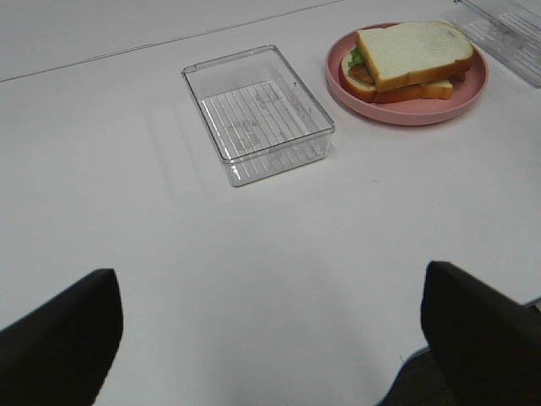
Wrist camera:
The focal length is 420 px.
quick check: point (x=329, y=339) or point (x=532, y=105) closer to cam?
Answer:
Point (x=329, y=339), I think.
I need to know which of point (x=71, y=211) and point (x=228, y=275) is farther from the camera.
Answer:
Point (x=71, y=211) is further away.
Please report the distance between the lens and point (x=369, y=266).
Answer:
That's 39.9 cm.
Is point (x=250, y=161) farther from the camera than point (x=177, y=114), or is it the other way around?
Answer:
Point (x=177, y=114) lies farther out.
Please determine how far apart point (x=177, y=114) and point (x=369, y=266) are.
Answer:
Close to 32.3 cm.
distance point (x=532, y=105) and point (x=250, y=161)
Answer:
It comes to 37.4 cm.
